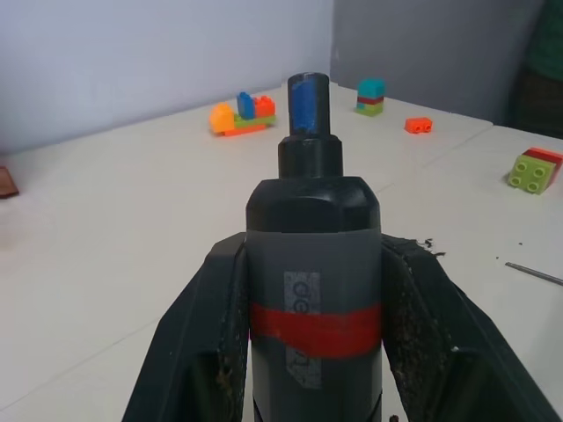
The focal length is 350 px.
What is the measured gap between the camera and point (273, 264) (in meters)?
0.08

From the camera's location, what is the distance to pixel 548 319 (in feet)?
0.73

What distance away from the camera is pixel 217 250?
3.33 inches

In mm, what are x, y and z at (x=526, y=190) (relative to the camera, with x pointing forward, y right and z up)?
(364, 259, 24)

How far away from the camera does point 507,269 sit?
261mm

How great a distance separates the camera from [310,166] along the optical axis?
0.268 feet

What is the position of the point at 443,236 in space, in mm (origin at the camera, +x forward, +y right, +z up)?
(296, 139, -20)

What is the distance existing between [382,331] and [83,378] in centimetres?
19.3

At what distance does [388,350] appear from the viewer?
0.08 metres

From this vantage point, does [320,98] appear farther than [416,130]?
No

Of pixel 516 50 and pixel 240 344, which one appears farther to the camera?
pixel 516 50

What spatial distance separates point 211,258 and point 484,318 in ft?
0.18

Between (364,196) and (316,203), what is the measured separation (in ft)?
0.04

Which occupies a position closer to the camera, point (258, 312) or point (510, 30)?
point (258, 312)

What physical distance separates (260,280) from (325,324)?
17 mm

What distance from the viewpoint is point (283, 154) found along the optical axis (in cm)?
8.4

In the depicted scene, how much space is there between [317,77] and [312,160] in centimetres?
2.0

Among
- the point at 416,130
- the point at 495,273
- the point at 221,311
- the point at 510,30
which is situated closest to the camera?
the point at 221,311

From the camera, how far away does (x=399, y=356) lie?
7.3 cm

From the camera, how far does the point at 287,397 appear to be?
81mm

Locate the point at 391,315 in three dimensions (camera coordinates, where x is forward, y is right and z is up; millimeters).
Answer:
(77, 24, -23)

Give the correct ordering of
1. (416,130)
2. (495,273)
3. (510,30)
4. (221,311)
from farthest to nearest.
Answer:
(510,30), (416,130), (495,273), (221,311)
